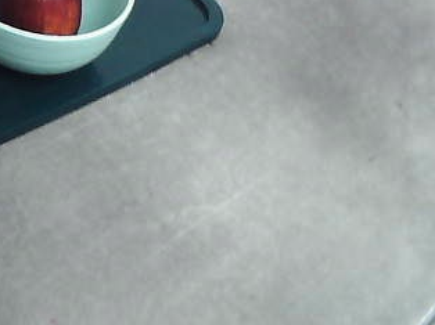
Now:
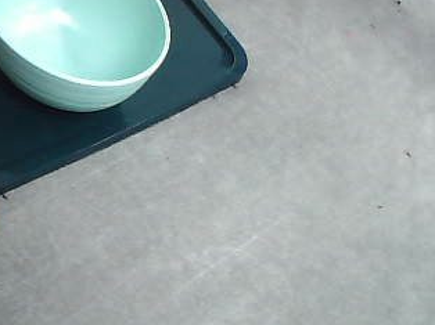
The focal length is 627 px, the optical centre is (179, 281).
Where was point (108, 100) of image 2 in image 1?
[73, 58]
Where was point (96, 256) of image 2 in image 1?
[67, 220]
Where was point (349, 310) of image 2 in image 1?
[340, 266]
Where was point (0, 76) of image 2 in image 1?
out of view
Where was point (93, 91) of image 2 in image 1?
[55, 49]
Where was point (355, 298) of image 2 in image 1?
[346, 253]
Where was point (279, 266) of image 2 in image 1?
[263, 223]
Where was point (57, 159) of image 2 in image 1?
[23, 123]
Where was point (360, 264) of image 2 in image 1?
[351, 219]
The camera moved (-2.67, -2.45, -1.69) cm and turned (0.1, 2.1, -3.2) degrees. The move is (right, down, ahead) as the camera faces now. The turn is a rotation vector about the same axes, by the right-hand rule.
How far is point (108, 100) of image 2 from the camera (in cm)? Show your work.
Same point in image 1: (73, 58)
Lens distortion: small
Corrected for the turn = (73, 58) rotated by (-0.1, -2.1, 3.2) degrees = (62, 52)
Parallax in y = 52 - 100 = -48 px
Pixels from centre = 52 - 281 = -229 px
Depth = (focal length · move down - pixels from centre · move ahead) / parallax = (627 · (-2.45) - (-229) · (-1.69)) / (-48) = (-1536.15 - 387.01) / (-48) = -1923.16 / (-48) = 40.1 cm
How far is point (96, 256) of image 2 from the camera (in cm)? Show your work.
Same point in image 1: (67, 220)
Lens distortion: small
Corrected for the turn = (67, 220) rotated by (-0.1, -2.1, 3.2) degrees = (47, 214)
Parallax in x = 47 - 96 = -49 px
Pixels from centre = 47 - 179 = -132 px
Depth = (focal length · move right - pixels from centre · move ahead) / parallax = (627 · (-2.67) - (-132) · (-1.69)) / (-49) = (-1674.09 - 223.08) / (-49) = -1897.17 / (-49) = 38.7 cm
